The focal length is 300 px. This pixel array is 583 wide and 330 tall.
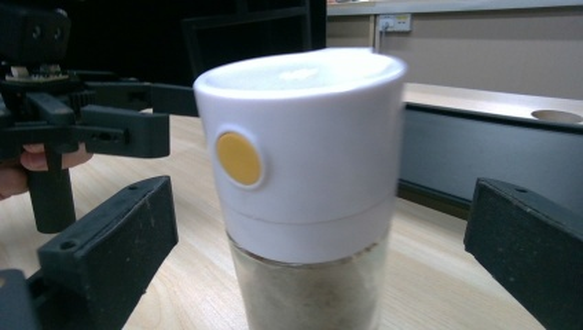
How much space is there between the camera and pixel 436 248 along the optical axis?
19.1cm

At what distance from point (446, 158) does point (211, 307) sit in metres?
0.233

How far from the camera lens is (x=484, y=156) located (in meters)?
0.276

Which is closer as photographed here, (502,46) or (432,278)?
(432,278)

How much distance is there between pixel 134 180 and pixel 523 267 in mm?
318

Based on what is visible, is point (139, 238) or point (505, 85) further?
point (505, 85)

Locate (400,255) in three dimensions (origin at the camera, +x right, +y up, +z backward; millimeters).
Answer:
(69, -57, -188)

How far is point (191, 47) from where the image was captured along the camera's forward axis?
25.4 centimetres

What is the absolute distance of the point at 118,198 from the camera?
7.2 centimetres

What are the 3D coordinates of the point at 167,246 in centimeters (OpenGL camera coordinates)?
(-3.4, -2.2, -8.1)

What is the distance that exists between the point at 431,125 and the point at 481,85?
143.4 cm

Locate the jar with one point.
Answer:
(307, 179)

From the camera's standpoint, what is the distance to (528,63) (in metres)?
1.331

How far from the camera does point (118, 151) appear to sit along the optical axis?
0.529 feet

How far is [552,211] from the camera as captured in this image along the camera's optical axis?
0.064 metres

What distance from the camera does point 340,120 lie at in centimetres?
5.0

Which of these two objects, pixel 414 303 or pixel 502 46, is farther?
pixel 502 46

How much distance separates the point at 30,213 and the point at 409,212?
12.84 inches
